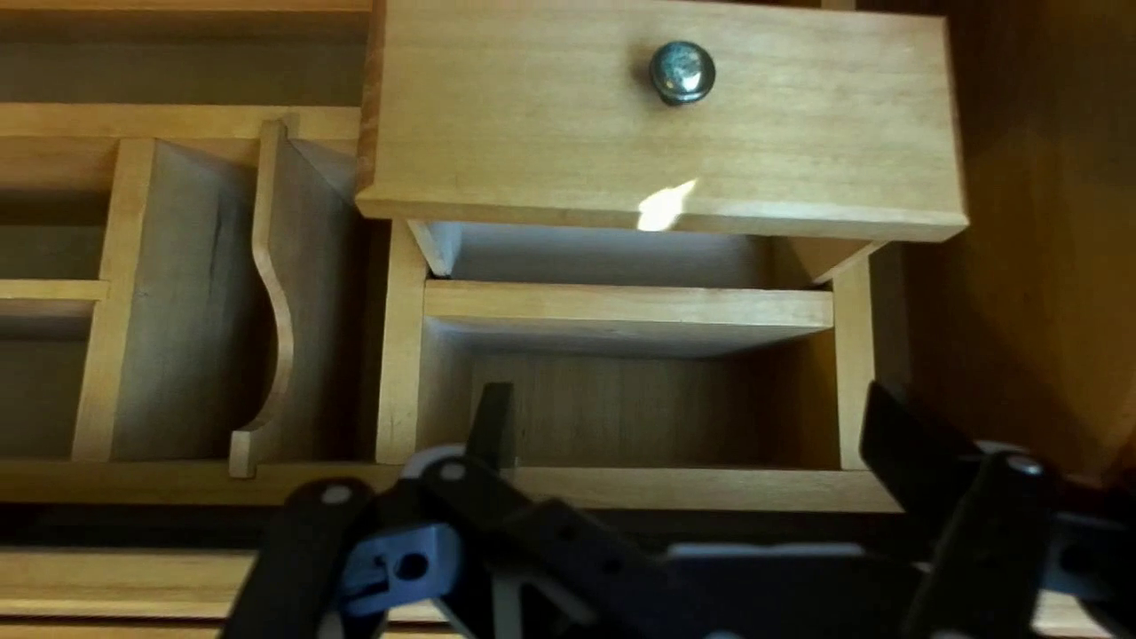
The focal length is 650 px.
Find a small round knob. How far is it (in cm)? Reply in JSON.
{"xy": [684, 74], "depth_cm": 21.3}
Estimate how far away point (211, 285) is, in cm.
37.6
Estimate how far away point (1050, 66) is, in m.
0.303
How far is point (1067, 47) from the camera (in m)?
0.293
